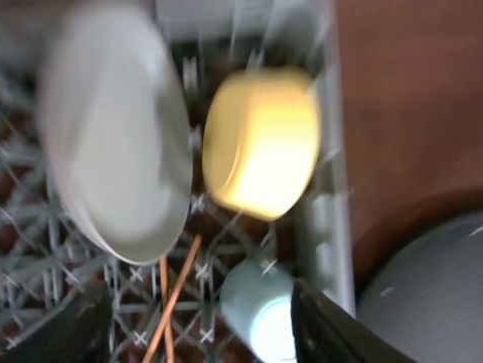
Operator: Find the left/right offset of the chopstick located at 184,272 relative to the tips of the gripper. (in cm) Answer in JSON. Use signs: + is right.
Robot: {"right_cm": -1.9}
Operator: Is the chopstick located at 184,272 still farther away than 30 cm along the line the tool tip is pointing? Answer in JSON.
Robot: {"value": false}
